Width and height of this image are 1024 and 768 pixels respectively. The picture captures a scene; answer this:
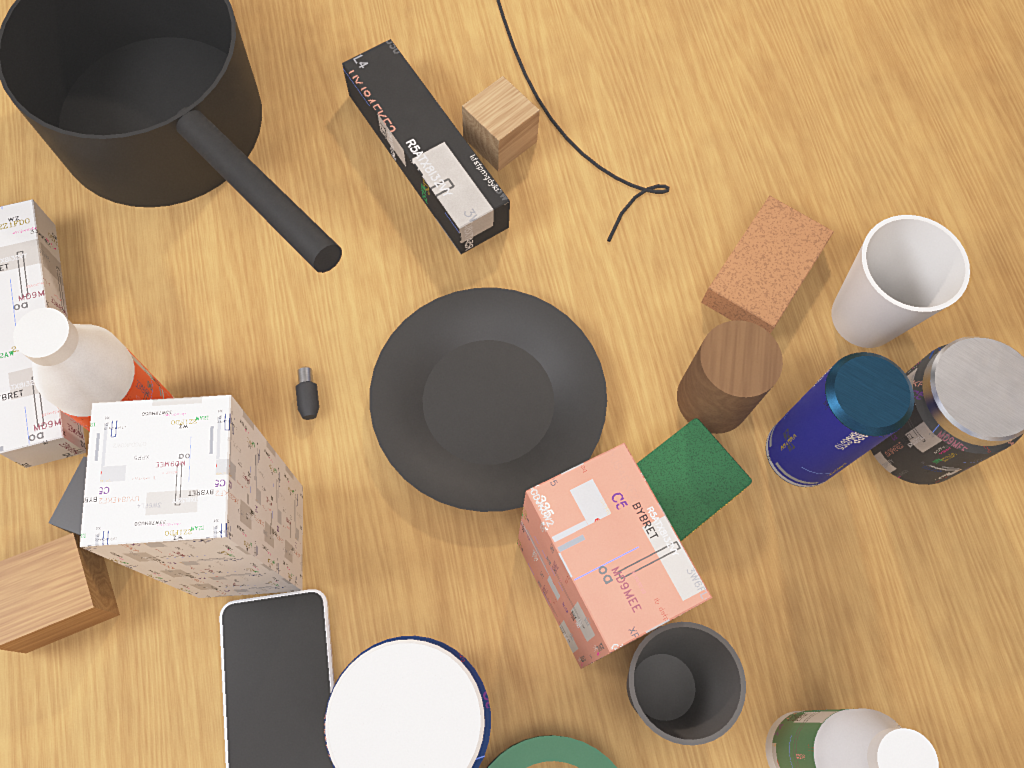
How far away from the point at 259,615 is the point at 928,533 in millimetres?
467

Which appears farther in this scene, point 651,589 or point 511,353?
point 511,353

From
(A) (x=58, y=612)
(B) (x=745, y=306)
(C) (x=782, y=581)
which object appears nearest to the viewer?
(A) (x=58, y=612)

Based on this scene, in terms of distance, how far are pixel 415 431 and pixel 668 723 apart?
0.259 metres

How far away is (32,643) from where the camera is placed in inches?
23.50

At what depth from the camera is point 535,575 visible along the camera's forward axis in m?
0.625

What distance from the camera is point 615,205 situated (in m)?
0.740

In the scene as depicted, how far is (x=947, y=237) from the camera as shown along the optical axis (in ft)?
2.089

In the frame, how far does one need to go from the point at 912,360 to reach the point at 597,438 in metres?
0.253

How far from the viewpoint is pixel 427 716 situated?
18.64 inches

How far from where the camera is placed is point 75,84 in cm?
76.2

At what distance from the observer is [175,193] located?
0.717m

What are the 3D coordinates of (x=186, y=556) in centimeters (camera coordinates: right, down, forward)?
(-17.0, 9.0, 48.5)

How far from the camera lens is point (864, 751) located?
1.552 ft

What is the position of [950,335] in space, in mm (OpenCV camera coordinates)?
(335, -37, 708)

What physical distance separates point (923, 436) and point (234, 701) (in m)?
0.477

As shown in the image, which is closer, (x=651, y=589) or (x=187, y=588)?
(x=651, y=589)

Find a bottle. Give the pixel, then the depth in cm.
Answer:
(81, 365), 53.3 cm
